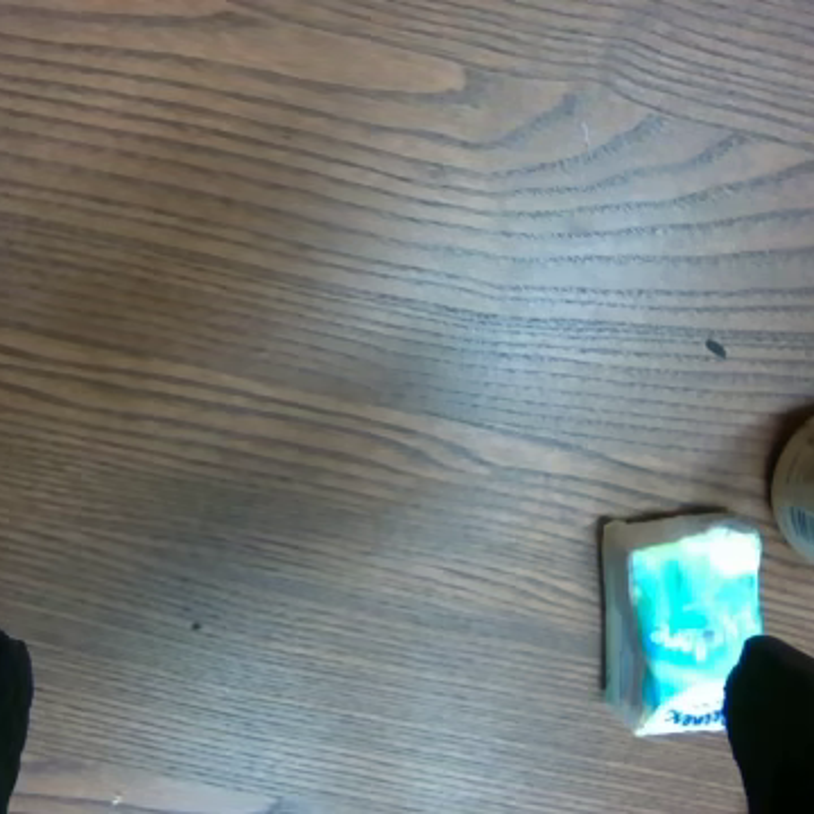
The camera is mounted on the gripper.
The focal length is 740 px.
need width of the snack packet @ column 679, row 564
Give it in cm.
roughly 5.2 centimetres
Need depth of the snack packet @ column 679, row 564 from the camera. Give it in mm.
I'd say 249 millimetres.
